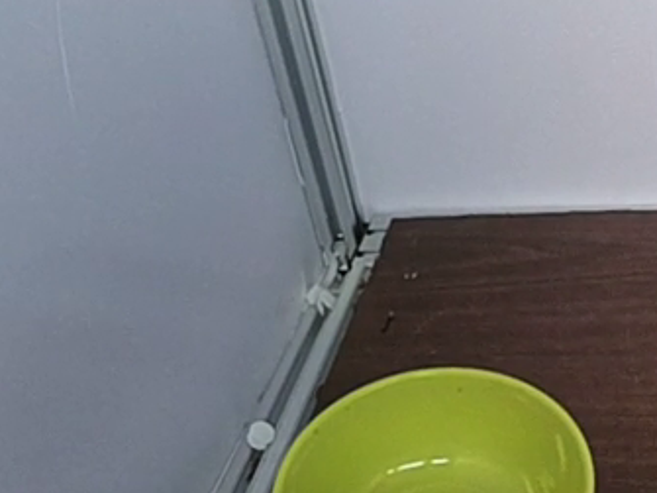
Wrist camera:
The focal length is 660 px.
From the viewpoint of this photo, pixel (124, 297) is 30.0 cm away.
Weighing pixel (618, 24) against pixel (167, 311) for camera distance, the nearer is pixel (167, 311).
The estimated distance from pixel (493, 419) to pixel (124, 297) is 17.5 cm.
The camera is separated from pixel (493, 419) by 24.9 cm.
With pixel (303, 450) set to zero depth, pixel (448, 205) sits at 26.3 cm.
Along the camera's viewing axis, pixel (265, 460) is 32.4 cm out.
